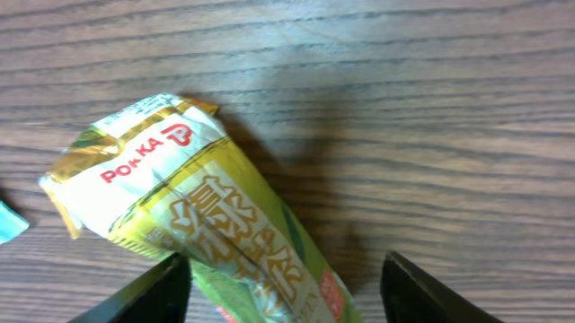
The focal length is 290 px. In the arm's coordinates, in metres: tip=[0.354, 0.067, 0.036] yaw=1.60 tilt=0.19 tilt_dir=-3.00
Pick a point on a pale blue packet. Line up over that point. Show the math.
Pale blue packet: at (14, 224)
Where the gripper would land: (284, 259)
Error right in the image ≈ -0.134 m
Error up in the image ≈ -0.008 m (as if seen from straight overhead; perspective puts the point's pixel above the landing spot)
Image right, in the arm's axes = (cos(yaw), sin(yaw)) = (cos(1.60), sin(1.60)) = (-0.029, 1.000)
Image up, in the arm's axes = (-sin(yaw), cos(yaw)) = (-1.000, -0.029)
Move = error right * image right + error up * image up = -0.134 * (-0.029, 1.000) + (-0.008) * (-1.000, -0.029) = (0.012, -0.134) m
Goal = tip + move = (0.354, 0.067) + (0.012, -0.134) = (0.366, -0.067) m
Length of the move = sqrt(0.012^2 + (-0.134)^2) = 0.135 m
Already lined up (within 0.02 m)? 0.135 >= 0.02, so no
